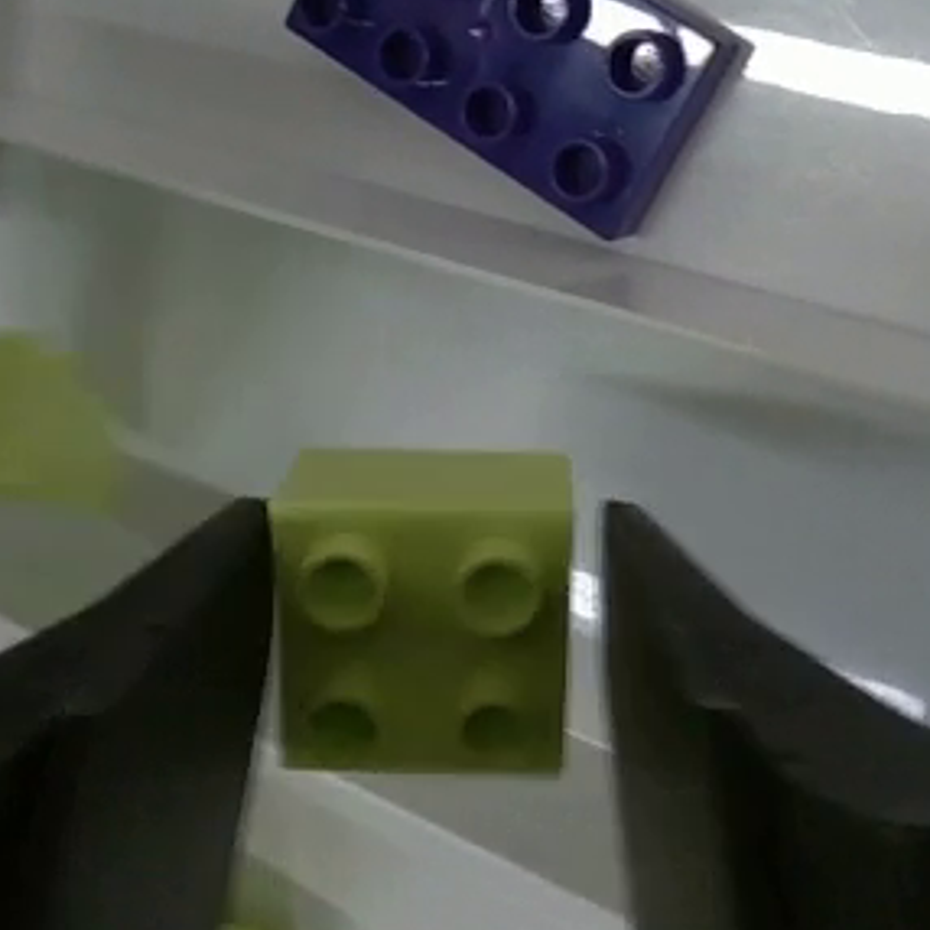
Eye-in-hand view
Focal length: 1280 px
How wide should I open the fingers to get around the yellow-green lego at [424, 564]? (in m) Tell me briefly. Answer: For the yellow-green lego at [424, 564], the width is 0.030 meters.
Between the purple brick at [479, 21] and the yellow-green lego at [424, 564], what's the distance? (in m) Use a full sentence. Answer: In the real scene, the purple brick at [479, 21] and the yellow-green lego at [424, 564] are separated by 0.085 meters, point to point.
Who's closer to the camera, the yellow-green lego at [424, 564] or the purple brick at [479, 21]? Use a full sentence. Answer: In the comparison between the yellow-green lego at [424, 564] and the purple brick at [479, 21], the closer to the camera is the yellow-green lego.
